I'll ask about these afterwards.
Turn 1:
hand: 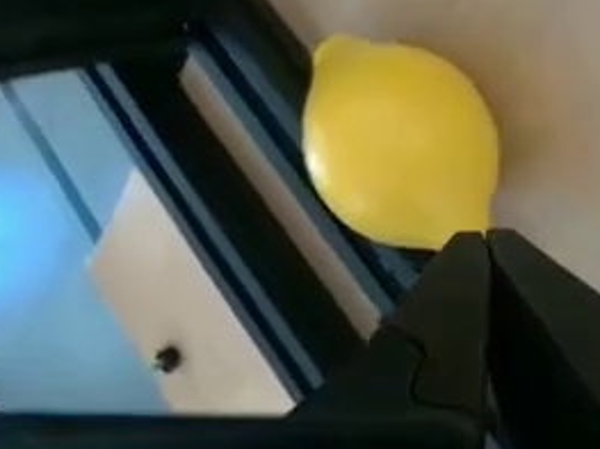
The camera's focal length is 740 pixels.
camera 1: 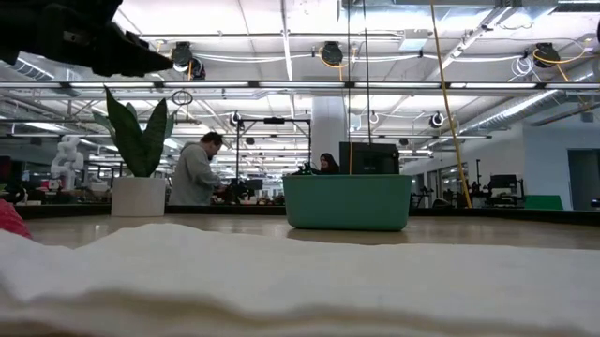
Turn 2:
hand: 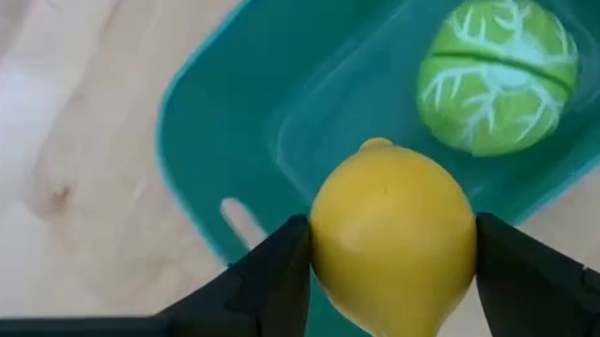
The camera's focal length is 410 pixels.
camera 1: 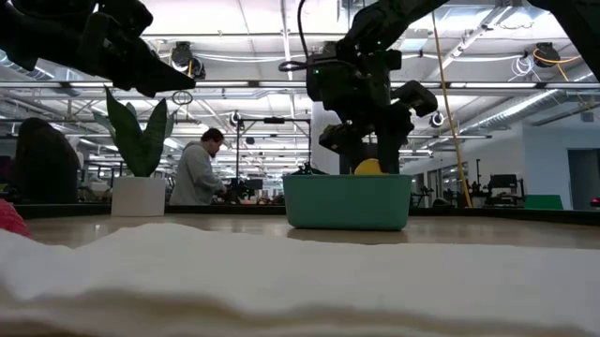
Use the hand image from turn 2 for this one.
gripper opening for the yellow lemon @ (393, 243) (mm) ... 42
